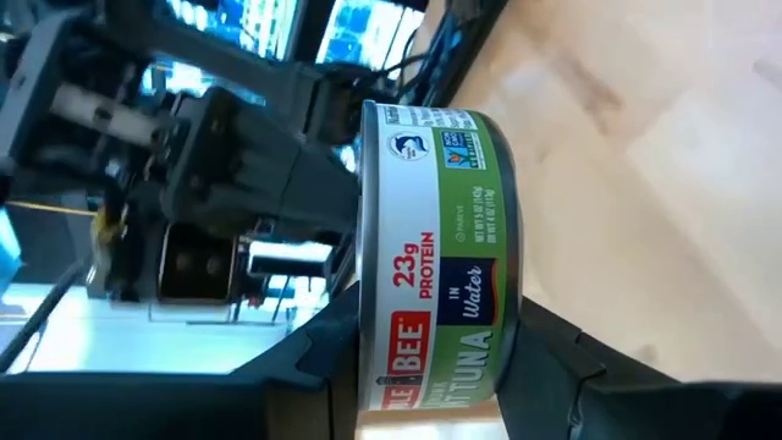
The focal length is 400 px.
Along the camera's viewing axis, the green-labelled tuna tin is 8cm out.
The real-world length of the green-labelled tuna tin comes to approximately 7cm.
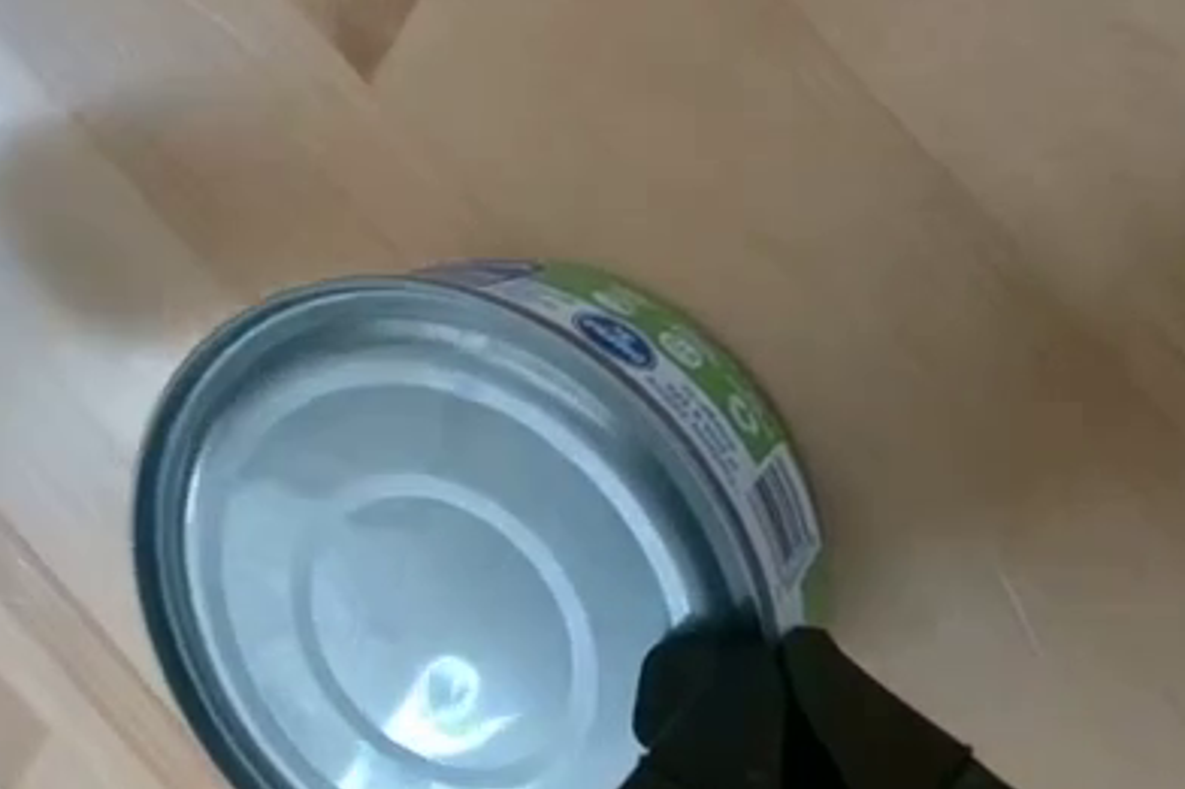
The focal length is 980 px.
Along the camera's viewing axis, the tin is 10cm out.
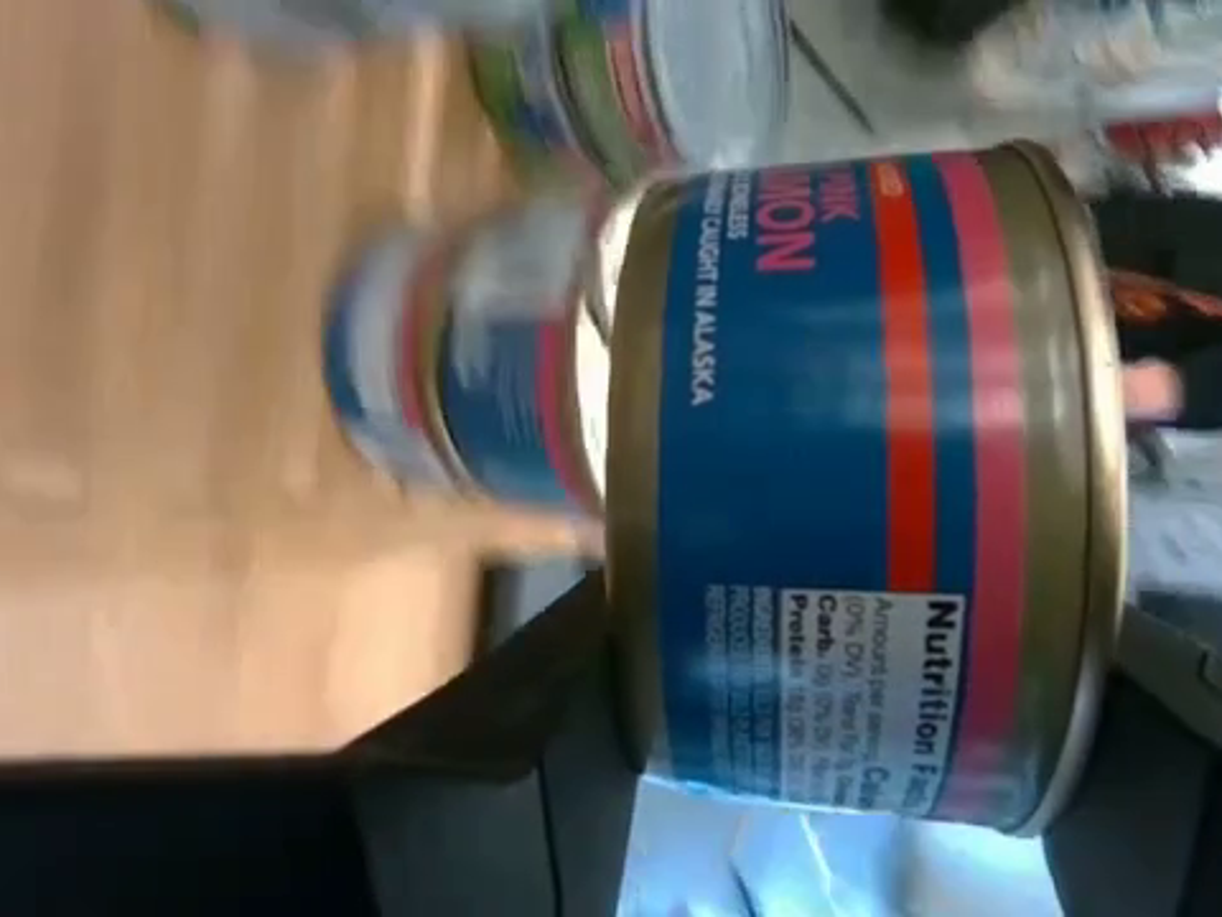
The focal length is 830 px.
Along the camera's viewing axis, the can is 7cm out.
